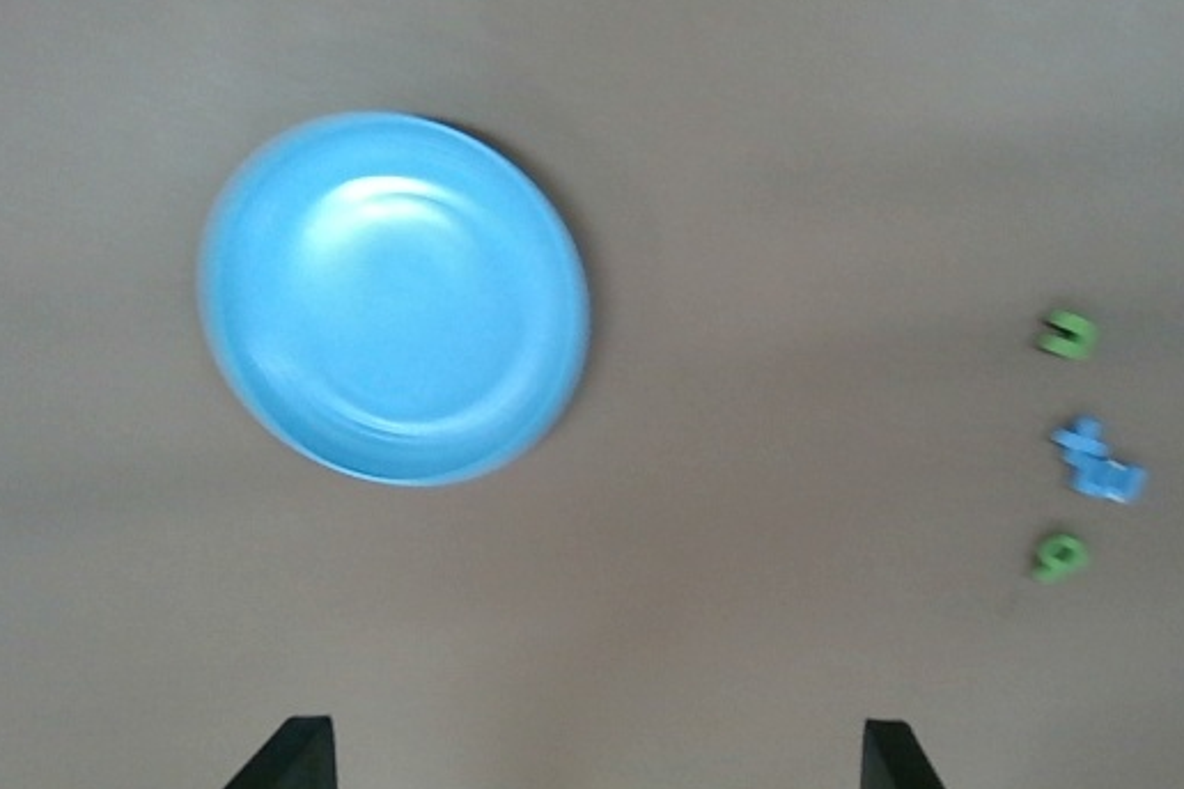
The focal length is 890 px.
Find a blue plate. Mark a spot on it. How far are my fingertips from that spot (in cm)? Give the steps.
Where the fingertips would meet: at (598, 770), depth ≈ 16.4 cm
Blue plate: at (395, 301), depth ≈ 49.2 cm
Ahead = object depth - fingertip depth = 49.2 - 16.4 = 32.8 cm
Right of the fingertips ≈ -13.3 cm
Down from the fingertips ≈ -13.6 cm
Straight-line distance = √(ahead² + right² + down²) = √(32.8² + (-13.3)² + (-13.6)²) = 37.9 cm
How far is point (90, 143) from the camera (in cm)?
46.6
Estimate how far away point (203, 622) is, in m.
0.563
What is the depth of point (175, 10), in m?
0.446
